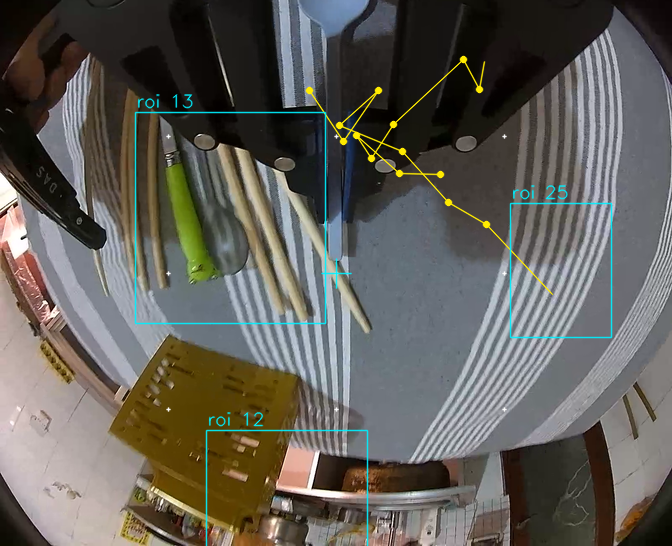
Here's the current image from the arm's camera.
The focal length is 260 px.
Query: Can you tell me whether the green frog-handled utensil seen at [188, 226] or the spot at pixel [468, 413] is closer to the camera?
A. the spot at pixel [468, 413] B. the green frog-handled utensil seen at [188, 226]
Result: B. the green frog-handled utensil seen at [188, 226]
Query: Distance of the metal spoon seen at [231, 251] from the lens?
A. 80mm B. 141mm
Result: B. 141mm
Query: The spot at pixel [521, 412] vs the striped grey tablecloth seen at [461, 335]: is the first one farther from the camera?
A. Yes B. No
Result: A. Yes
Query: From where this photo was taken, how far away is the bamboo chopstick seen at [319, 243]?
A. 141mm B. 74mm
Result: A. 141mm
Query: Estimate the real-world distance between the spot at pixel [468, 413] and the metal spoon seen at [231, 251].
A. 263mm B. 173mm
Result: A. 263mm
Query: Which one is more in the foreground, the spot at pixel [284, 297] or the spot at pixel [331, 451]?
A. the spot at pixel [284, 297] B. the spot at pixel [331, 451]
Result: A. the spot at pixel [284, 297]
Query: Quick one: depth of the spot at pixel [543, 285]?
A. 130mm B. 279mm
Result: A. 130mm
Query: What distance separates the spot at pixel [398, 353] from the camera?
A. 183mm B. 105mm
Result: A. 183mm
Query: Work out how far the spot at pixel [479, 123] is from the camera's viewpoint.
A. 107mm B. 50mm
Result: B. 50mm
